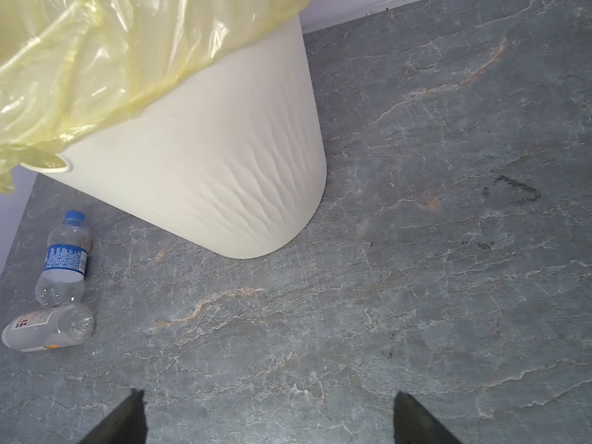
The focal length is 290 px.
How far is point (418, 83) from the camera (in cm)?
37.6
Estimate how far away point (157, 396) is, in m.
0.381
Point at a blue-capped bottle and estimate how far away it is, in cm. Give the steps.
Location: (61, 284)
Edge pixels: (55, 306), (79, 212)
Size in the image = sqrt((79 - 55)**2 + (306 - 212)**2) = 97 px
Actual size ~ 16.1 cm
Depth = focal length * actual size / size in the image = 290 * 16.1 / 97 = 48.1 cm
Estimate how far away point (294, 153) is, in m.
0.261
